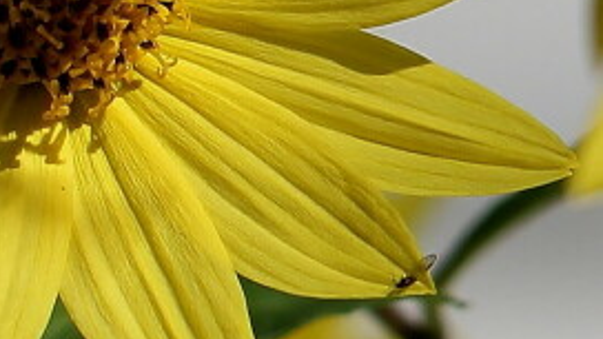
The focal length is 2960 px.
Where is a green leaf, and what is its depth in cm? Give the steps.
Pixel: (307, 311)
Edges: (249, 313), (451, 300)
Size in the image = sqrt((451 - 249)^2 + (313 - 300)^2) = 202 px
Actual size: about 1.3 cm
Depth = focal length * actual size / size in the image = 2960 * 1.3 / 202 = 19.0 cm
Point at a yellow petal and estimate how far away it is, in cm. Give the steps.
Pixel: (389, 109)
Edges: (185, 34), (557, 176)
Size in the image = sqrt((557 - 185)^2 + (176 - 34)^2) = 398 px
Actual size: about 2.3 cm
Depth = focal length * actual size / size in the image = 2960 * 2.3 / 398 = 17.1 cm
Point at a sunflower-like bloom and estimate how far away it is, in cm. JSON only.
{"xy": [58, 32], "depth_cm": 18.0}
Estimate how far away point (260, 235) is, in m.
0.17
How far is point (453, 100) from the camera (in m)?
0.17
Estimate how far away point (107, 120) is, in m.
0.18
